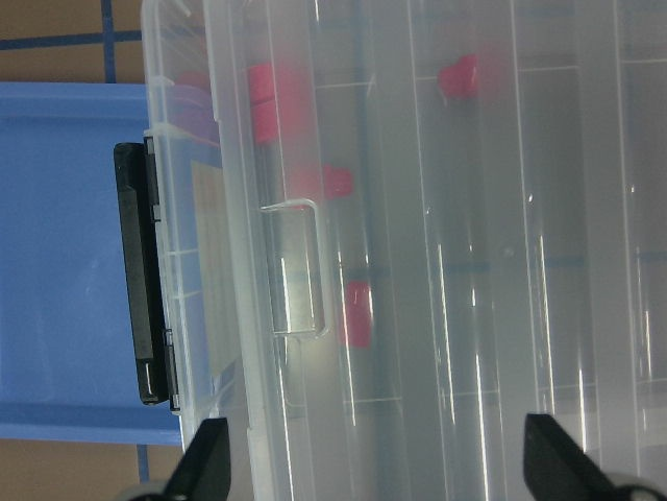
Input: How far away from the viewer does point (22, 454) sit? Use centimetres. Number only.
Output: 48.7
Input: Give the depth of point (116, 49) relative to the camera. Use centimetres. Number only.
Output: 45.8
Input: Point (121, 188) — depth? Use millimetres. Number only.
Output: 321
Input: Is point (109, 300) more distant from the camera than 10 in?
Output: yes
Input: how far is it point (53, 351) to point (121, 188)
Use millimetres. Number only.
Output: 252
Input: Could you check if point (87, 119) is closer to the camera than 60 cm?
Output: yes
